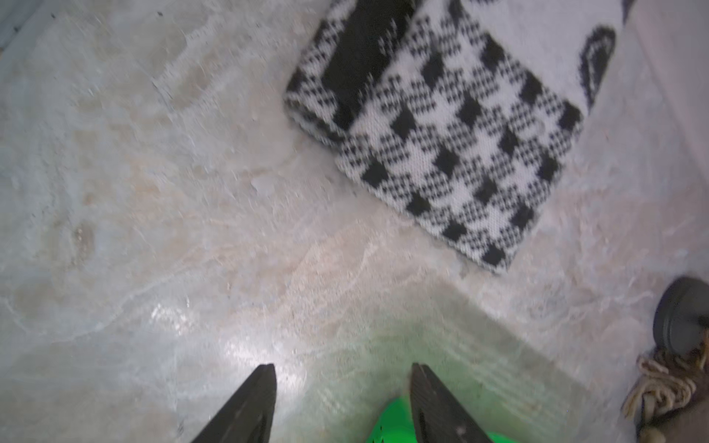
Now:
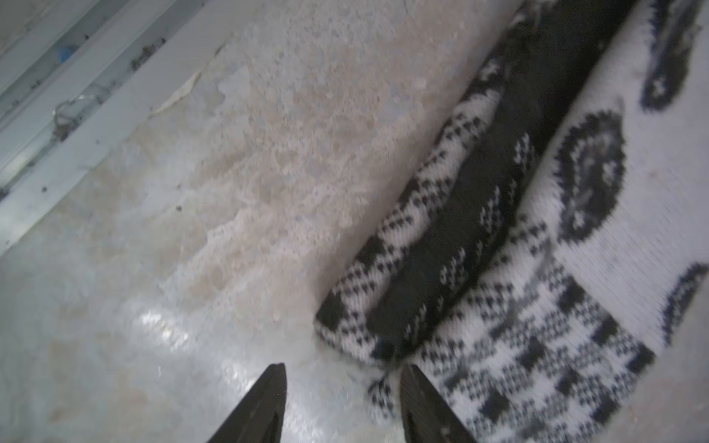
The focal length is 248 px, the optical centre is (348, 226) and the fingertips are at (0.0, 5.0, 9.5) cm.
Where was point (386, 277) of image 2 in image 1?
[332, 44]
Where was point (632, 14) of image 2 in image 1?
out of view
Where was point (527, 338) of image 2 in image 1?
[460, 92]
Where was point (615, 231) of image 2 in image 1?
out of view
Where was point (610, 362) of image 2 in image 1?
[543, 121]
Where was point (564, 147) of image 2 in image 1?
out of view
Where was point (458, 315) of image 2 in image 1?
[393, 58]
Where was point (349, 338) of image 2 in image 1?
[311, 98]
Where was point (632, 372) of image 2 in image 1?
[564, 129]
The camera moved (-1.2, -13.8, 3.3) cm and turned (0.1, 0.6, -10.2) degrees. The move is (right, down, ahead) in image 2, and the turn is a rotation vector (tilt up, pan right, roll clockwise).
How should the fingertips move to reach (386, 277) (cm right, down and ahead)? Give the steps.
In image 1: (332, 44)
Lens distortion: small
With the camera's turn undone = (332, 44) rotated by (-0.1, -0.6, 10.2) degrees = (362, 44)
Disparity in y = 44 - 277 = -233 px
Pixels from centre = 44 - 226 = -182 px
Depth = (focal length * move down - pixels from centre * move ahead) / disparity = (248 * (-13.8) - (-182) * 3.3) / (-233) = (-3422.4 - (-600.6)) / (-233) = -2821.8 / (-233) = 12.1 cm
Right of the camera ~ 1.9 cm
Down from the camera ~ 2.3 cm
Offset = (right, down, depth) - fingertips = (1.9, 2.3, 12.1) - (0.0, 5.0, 9.5) = (1.9, -2.7, 2.6) cm
Is that point where the fingertips would close? no
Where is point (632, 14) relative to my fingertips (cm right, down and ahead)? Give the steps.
In image 1: out of view, so can't triangulate
Depth ~ 12.4 cm
Right of the camera ~ 14.2 cm
Down from the camera ~ -10.0 cm
Offset = (right, down, depth) - fingertips = (14.2, -10.0, 12.4) - (0.0, 5.0, 9.5) = (14.2, -15.0, 2.9) cm
Is that point where the fingertips would close? no
